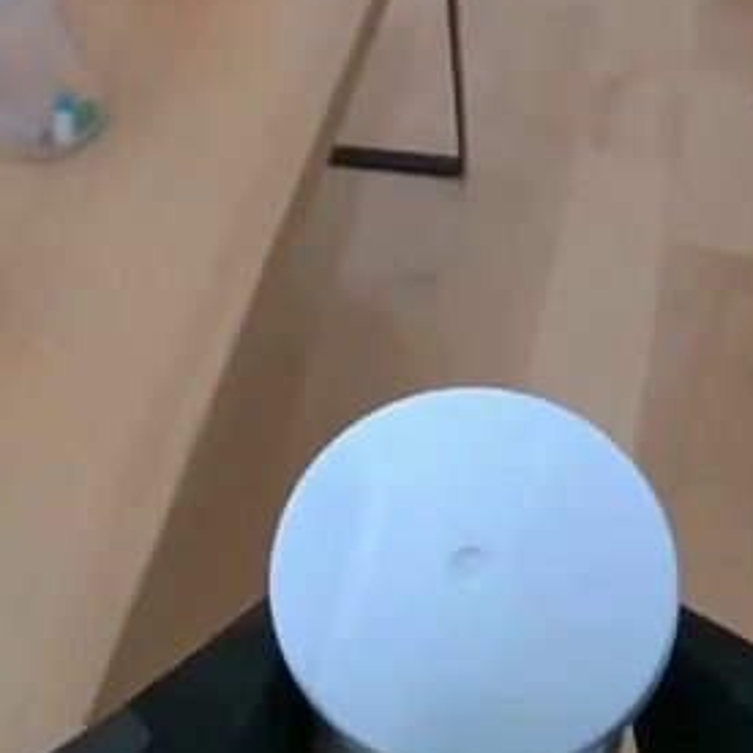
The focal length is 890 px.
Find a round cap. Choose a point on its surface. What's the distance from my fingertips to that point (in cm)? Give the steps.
Where the fingertips would meet: pixel (482, 638), depth ≈ 11.0 cm
Round cap: pixel (476, 557), depth ≈ 8.2 cm
Forward = object depth - fingertip depth = 8.2 - 11.0 = -2.8 cm
Right of the fingertips ≈ -0.3 cm
Down from the fingertips ≈ -1.2 cm
Distance = sqrt(forward^2 + right^2 + down^2) = sqrt((-2.8)^2 + (-0.3)^2 + (-1.2)^2) = 3.1 cm
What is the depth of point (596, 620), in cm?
8.0
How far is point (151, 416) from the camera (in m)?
0.198
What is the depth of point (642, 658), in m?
0.079
